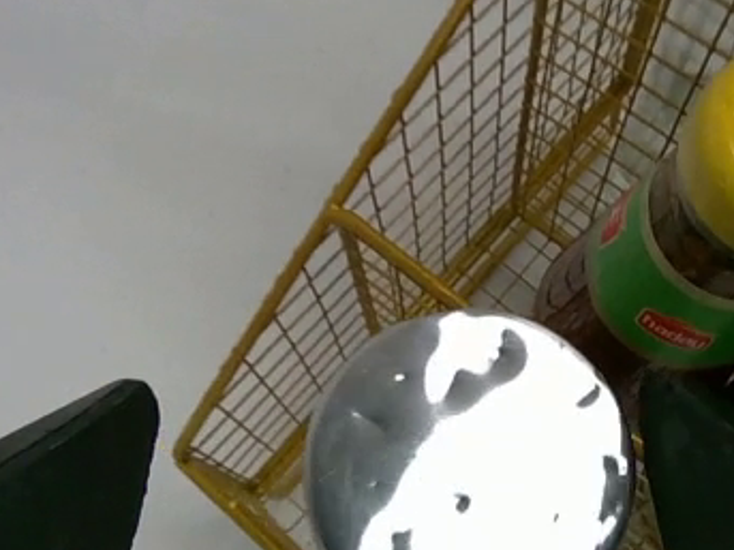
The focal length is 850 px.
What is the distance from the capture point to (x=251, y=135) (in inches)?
15.37

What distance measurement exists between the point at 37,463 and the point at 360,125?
29.6cm

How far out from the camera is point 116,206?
1.263 feet

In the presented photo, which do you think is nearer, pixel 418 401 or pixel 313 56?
pixel 418 401

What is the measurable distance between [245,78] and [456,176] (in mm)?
116

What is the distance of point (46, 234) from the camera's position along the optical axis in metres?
0.384

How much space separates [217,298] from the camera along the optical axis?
36.3 centimetres

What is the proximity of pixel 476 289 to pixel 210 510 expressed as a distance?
0.137m

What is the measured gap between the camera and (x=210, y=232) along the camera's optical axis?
0.375 meters

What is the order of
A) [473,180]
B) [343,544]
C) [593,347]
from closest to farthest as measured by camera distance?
[343,544], [593,347], [473,180]

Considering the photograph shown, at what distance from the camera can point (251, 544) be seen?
324 mm

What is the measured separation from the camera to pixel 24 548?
10.4 cm

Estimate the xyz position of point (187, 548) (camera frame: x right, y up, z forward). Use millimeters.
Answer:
(-68, -105, 327)

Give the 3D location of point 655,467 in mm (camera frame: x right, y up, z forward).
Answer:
(48, -32, 136)

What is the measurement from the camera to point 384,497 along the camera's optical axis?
14.0 cm

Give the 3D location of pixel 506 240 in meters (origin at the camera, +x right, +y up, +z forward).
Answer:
(0.058, 0.014, 0.350)

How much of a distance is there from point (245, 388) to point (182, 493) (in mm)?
47

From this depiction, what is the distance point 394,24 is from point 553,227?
133mm

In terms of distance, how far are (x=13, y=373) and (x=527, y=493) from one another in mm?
283

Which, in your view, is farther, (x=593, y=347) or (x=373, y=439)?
(x=593, y=347)

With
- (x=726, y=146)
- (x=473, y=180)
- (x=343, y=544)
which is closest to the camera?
(x=726, y=146)

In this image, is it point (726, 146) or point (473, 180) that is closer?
point (726, 146)

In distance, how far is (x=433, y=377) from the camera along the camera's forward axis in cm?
14.8
